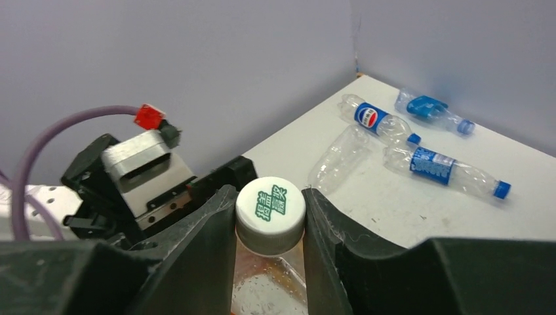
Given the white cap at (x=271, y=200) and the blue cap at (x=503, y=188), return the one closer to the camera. It looks like the white cap is nearer.
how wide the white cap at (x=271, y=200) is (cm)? 3 cm, roughly.
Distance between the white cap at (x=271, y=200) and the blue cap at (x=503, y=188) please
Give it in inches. About 22 in.
